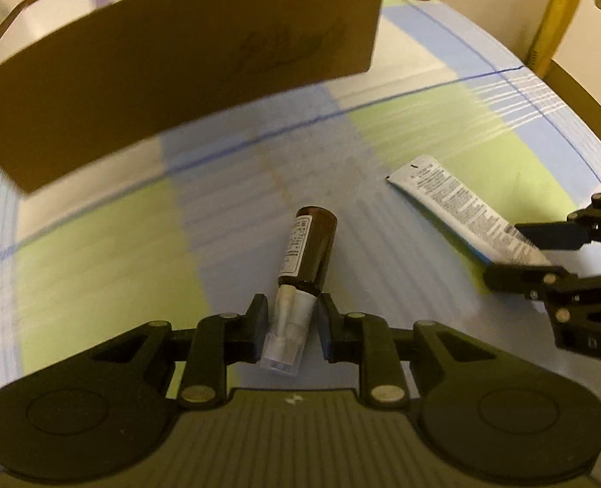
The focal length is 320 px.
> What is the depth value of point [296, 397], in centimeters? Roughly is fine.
6 centimeters
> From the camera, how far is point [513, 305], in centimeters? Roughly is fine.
17 centimeters
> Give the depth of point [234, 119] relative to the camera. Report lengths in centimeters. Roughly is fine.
24 centimeters
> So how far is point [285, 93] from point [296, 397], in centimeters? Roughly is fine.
25 centimeters
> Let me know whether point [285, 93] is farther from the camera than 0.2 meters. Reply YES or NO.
YES
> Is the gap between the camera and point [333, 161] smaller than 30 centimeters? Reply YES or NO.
YES
